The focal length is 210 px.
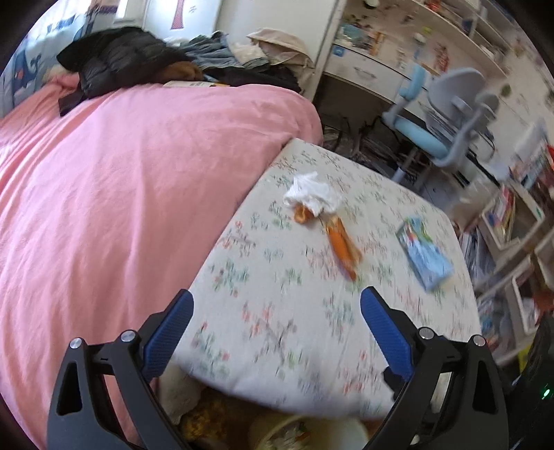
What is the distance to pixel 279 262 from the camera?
0.801ft

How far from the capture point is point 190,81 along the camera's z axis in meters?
0.592

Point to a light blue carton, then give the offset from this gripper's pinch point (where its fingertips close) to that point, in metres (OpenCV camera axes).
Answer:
(424, 254), offset (0.235, 0.001, 0.147)

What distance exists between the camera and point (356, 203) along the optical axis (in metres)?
0.373

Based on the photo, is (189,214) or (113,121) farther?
(113,121)

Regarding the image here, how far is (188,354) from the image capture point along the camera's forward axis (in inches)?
5.98

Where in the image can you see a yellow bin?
(305, 433)

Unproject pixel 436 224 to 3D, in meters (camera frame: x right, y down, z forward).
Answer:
(0.389, -0.019, 0.415)

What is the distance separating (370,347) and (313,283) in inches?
4.04

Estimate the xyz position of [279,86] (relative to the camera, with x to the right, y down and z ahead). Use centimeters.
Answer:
(1.1, -58.1, 70.1)

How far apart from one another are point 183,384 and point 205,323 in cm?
8.9

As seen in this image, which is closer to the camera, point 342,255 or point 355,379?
point 355,379

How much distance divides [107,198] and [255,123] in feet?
1.055

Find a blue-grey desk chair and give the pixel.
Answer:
[443, 117]

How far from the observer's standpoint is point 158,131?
27.5cm

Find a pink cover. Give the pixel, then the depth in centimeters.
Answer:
[121, 190], 19.2 centimeters

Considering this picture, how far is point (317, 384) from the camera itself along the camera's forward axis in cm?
16.0

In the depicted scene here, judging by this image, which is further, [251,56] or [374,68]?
[374,68]

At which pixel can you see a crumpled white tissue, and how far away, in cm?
(312, 195), 29.8 cm

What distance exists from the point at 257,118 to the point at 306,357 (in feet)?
1.443

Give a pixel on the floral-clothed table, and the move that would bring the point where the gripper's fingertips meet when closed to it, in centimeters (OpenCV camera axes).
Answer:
(277, 312), offset (0.1, 4.5, 7.3)

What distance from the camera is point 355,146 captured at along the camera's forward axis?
136.8cm

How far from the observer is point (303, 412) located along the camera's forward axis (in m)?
0.153
